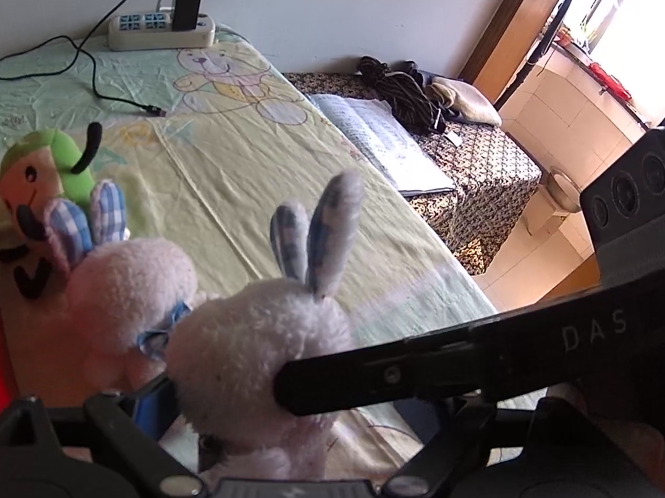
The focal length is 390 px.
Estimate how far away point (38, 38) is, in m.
0.423
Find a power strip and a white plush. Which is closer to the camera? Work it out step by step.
Power strip: pixel (137, 29), depth ≈ 45.9 cm
White plush: pixel (227, 351), depth ≈ 11.7 cm
Compare the depths: 11.7 < 45.9
Closer to the camera: white plush
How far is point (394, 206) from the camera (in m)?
0.421
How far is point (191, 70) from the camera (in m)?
0.477
